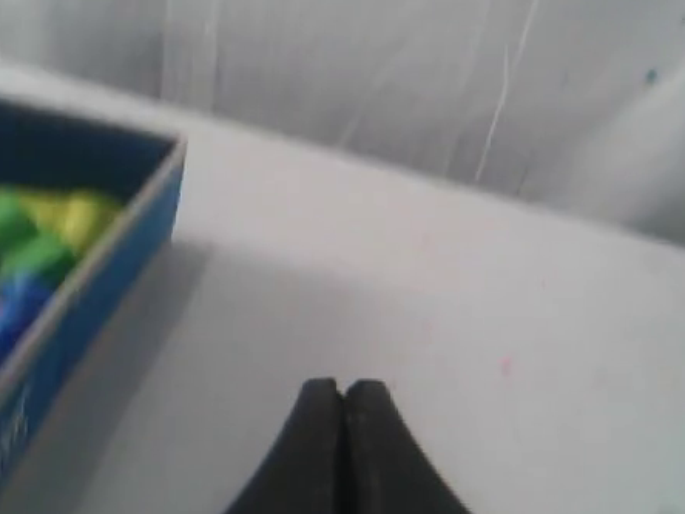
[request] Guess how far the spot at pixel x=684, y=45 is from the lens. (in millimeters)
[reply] around 822 millimeters
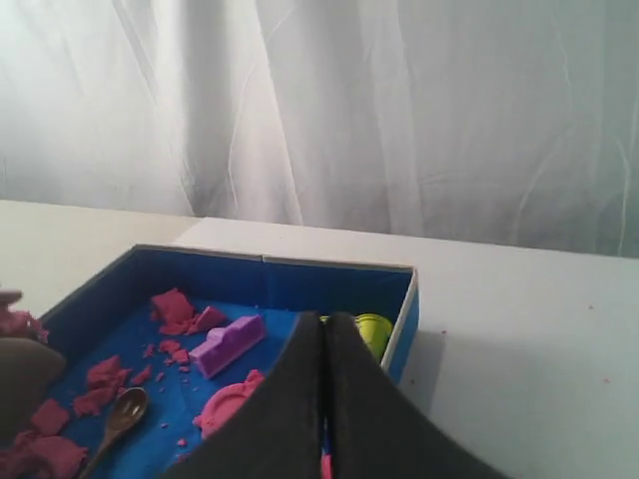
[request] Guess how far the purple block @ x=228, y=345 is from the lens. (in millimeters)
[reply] around 584 millimeters
